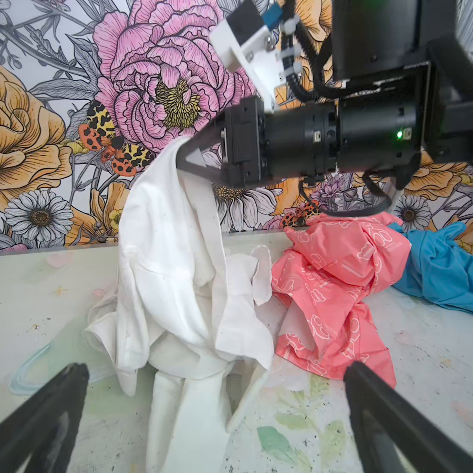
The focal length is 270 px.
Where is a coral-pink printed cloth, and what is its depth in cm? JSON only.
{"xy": [345, 260], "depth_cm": 50.5}
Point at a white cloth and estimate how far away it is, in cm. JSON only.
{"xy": [185, 324], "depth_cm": 27.4}
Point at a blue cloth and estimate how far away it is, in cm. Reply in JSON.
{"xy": [445, 276], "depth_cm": 54.5}
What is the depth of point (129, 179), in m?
0.605
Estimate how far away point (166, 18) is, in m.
0.487
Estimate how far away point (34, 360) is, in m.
0.388
